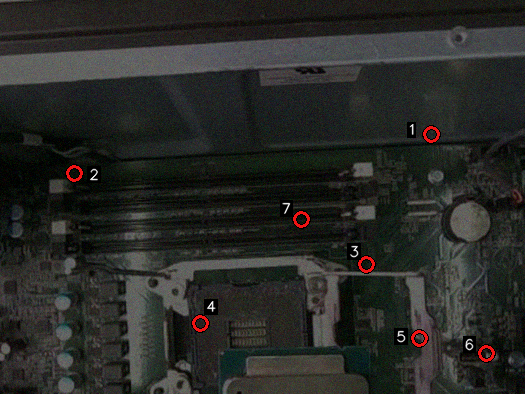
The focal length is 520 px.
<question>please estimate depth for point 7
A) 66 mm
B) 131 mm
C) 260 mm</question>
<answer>C) 260 mm</answer>
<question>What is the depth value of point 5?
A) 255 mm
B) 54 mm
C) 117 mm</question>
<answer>A) 255 mm</answer>
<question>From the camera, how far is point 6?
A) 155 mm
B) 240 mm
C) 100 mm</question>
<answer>B) 240 mm</answer>
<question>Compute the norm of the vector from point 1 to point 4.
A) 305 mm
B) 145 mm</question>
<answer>B) 145 mm</answer>
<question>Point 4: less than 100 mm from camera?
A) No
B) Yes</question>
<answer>A) No</answer>
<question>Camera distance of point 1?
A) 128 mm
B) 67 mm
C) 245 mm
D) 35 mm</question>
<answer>C) 245 mm</answer>
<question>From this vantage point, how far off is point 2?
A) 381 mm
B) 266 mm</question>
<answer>B) 266 mm</answer>
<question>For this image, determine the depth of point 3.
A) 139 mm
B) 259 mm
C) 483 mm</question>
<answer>B) 259 mm</answer>
